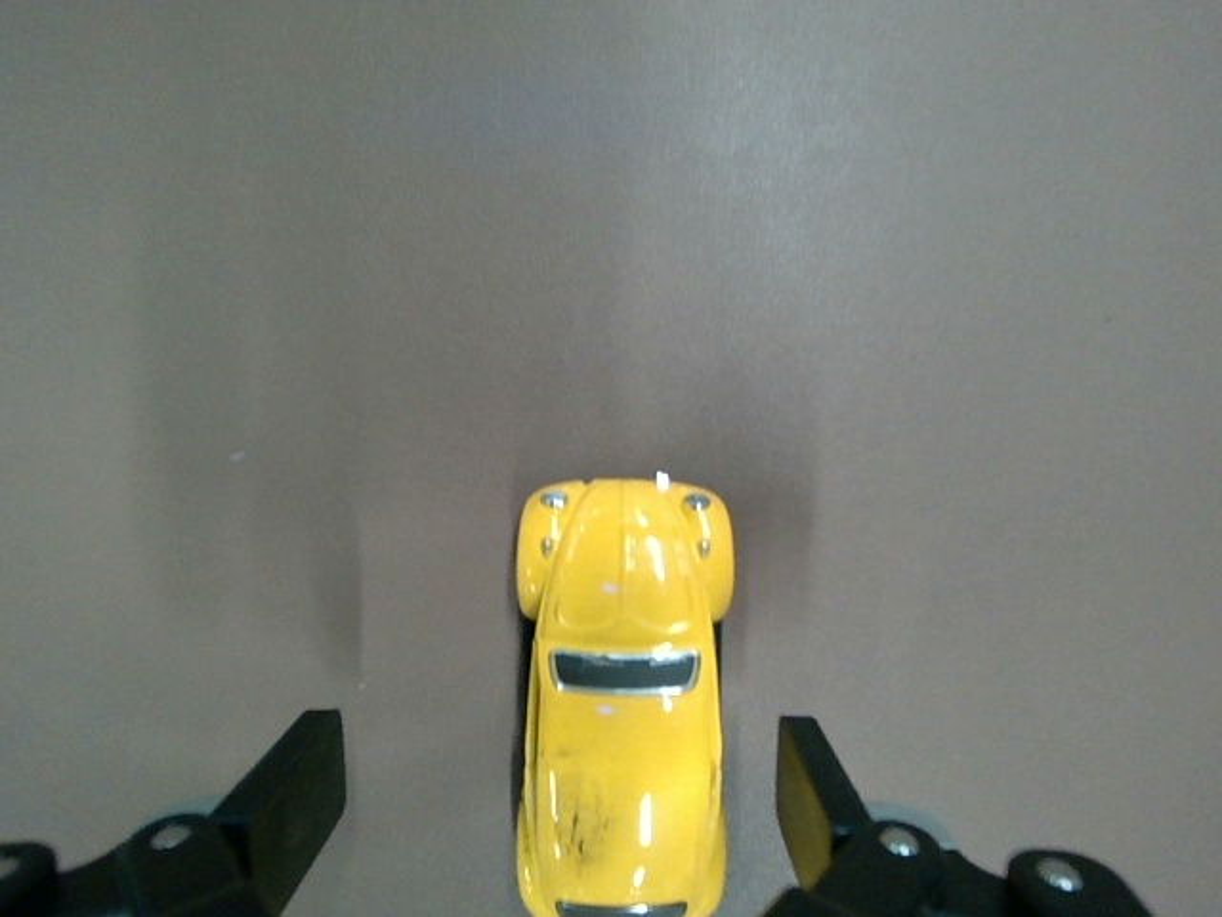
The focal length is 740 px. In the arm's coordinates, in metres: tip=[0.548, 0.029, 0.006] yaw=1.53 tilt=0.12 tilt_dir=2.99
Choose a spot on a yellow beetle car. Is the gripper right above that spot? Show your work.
Yellow beetle car: pixel (623, 717)
Going straight down, the gripper lands at: (567, 730)
Offset right in the picture ≈ 0.012 m
Offset up in the picture ≈ 0.011 m
Picture right, in the arm's axes = (cos(yaw), sin(yaw)) = (cos(1.53), sin(1.53)) = (0.041, 0.999)
Picture up, in the arm's axes = (-sin(yaw), cos(yaw)) = (-0.999, 0.041)
Move = offset right × picture right + offset up × picture up = 0.012 × (0.041, 0.999) + 0.011 × (-0.999, 0.041) = (-0.010, 0.012) m
Goal = tip + move = (0.548, 0.029) + (-0.010, 0.012) = (0.538, 0.041) m
Distance to move = √((-0.010)² + 0.012²) = 0.016 m
Lined up (within 0.02 m)? 0.016 < 0.02, so yes
